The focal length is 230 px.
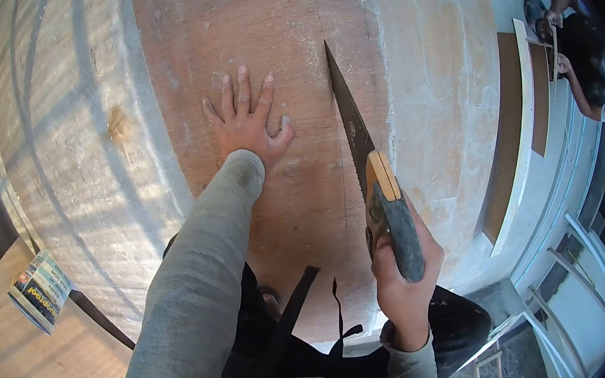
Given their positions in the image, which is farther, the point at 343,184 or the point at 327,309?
the point at 327,309

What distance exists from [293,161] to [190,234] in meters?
0.241

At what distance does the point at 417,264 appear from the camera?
189 millimetres

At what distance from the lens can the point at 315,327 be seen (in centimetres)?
69.6

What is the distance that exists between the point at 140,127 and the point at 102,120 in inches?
4.33

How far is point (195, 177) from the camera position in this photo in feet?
1.342

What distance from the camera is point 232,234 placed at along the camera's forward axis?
0.236m

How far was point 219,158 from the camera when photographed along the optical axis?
1.306 ft

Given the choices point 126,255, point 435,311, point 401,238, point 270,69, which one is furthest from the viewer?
point 126,255

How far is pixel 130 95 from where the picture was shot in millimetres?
325

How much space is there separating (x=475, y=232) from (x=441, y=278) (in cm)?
32.7

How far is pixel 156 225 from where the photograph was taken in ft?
1.596

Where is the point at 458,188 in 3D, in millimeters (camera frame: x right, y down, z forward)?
(510, -9, 629)

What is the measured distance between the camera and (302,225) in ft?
1.566

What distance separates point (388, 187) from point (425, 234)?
0.061 m

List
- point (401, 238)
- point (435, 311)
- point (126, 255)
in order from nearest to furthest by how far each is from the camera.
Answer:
point (401, 238) → point (435, 311) → point (126, 255)

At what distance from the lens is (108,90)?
31.1 cm

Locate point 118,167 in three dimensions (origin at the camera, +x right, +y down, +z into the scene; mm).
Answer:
(-410, -55, 397)

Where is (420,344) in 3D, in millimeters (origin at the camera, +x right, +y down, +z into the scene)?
(142, 174, 197)

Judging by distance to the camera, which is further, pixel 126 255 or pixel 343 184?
pixel 126 255

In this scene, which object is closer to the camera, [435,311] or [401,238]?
[401,238]

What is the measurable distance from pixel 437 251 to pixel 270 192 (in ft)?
1.036

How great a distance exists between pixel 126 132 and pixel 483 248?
157.3cm
